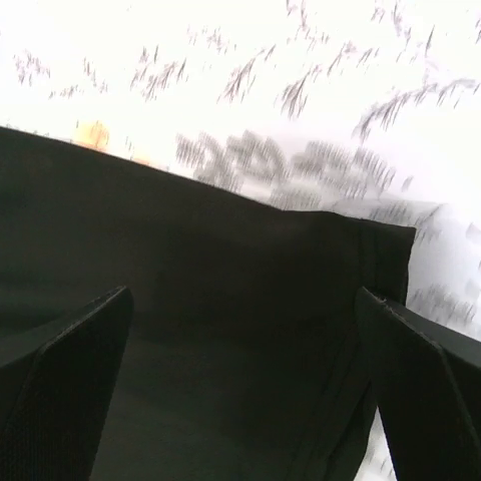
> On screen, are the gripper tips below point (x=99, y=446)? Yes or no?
No
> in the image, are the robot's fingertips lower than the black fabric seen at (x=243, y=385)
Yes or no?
No
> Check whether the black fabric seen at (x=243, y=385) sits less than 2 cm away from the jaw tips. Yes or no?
No
